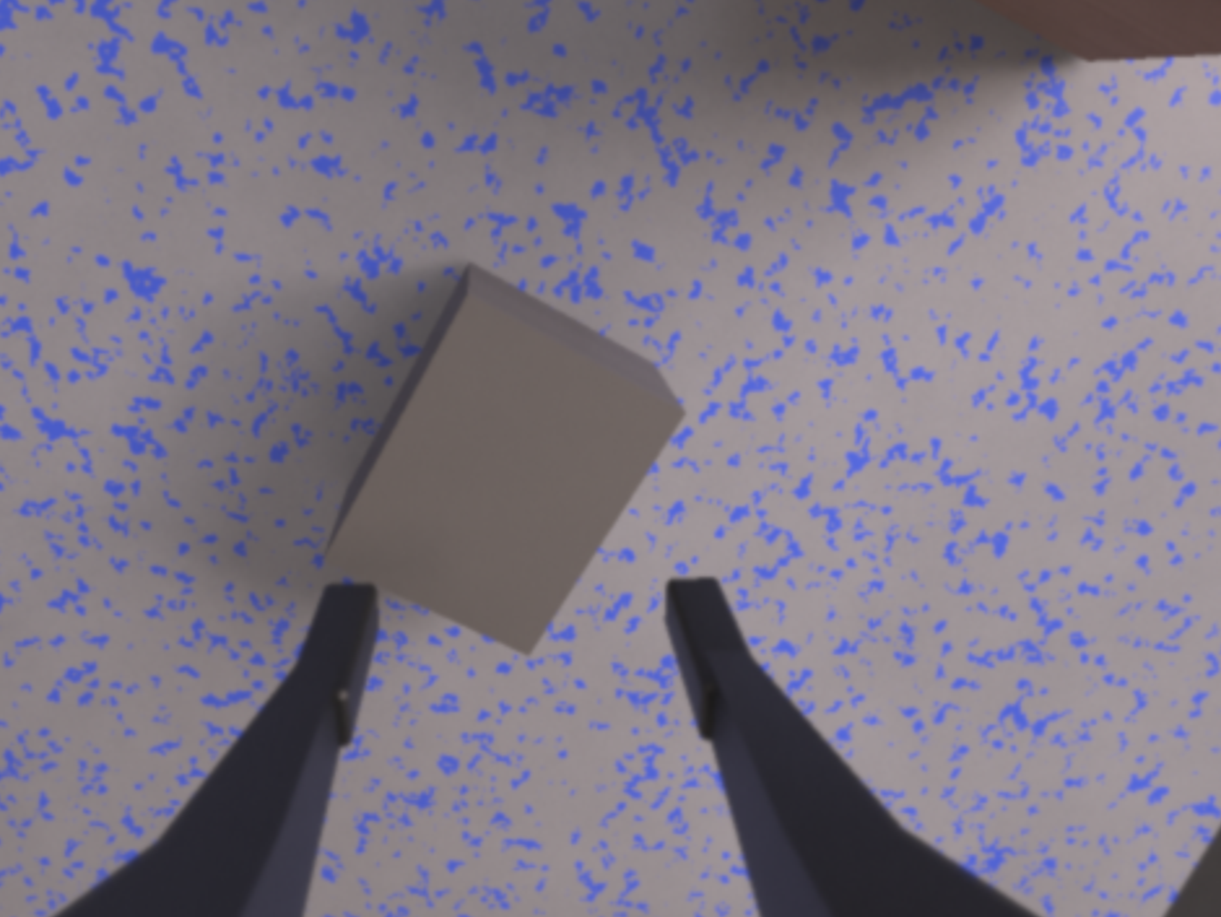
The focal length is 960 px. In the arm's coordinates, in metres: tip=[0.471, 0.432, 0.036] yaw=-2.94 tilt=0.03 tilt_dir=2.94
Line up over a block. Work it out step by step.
Block: at (502, 463)
Spot straight below the gripper: (515, 527)
Gap right in the image ≈ -0.002 m
Gap up in the image ≈ 0.011 m
Image right, in the arm's axes = (cos(yaw), sin(yaw)) = (cos(-2.94), sin(-2.94)) = (-0.980, -0.200)
Image up, in the arm's axes = (-sin(yaw), cos(yaw)) = (0.200, -0.980)
Move = gap right · image right + gap up · image up = -0.002 · (-0.980, -0.200) + 0.011 · (0.200, -0.980) = (0.004, -0.010) m
Target = tip + move = (0.471, 0.432) + (0.004, -0.010) = (0.475, 0.422) m
Length of the move = √(0.004² + (-0.010)²) = 0.011 m
Lined up already (within 0.02 m)? 0.011 < 0.02, so yes
